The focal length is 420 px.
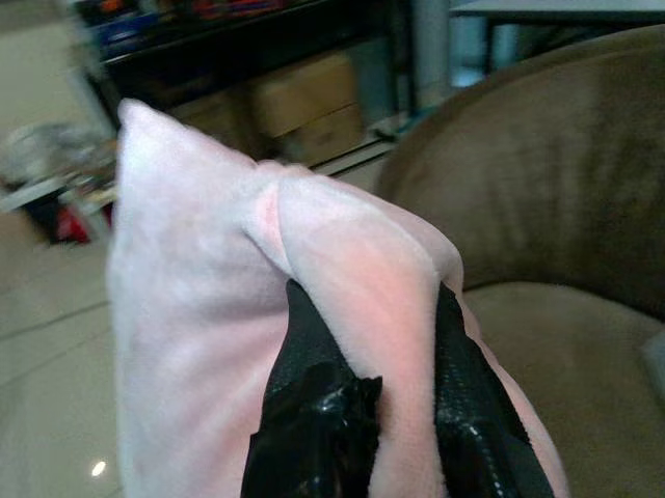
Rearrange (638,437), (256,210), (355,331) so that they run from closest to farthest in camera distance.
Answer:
(355,331), (256,210), (638,437)

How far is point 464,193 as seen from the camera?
631mm

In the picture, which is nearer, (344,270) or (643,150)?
(344,270)

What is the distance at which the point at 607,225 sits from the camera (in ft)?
1.969

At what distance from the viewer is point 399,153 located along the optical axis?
658 millimetres

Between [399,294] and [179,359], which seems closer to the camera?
[399,294]

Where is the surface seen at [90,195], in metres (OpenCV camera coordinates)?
(-0.882, -0.180, 1.506)

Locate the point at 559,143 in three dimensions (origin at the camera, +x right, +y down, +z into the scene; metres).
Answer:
(0.321, -0.146, 0.601)

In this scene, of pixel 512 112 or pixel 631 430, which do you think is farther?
pixel 512 112

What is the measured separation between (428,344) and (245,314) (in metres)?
0.069

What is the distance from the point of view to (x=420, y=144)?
641mm

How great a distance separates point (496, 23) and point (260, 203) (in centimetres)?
95.7

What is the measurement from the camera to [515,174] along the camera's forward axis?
622mm

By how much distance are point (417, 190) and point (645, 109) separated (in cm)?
30.8

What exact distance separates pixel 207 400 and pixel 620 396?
55.8 centimetres

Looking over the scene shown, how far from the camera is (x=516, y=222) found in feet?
2.124

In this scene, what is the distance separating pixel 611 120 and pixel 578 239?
0.565 feet

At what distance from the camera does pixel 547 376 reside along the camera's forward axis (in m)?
0.539

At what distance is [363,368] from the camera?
0.060m

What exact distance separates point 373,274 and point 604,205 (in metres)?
0.651

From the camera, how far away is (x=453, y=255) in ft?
0.284

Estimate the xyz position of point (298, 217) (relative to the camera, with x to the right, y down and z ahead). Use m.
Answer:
(-0.007, -0.006, 0.084)

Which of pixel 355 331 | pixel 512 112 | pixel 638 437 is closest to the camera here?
pixel 355 331
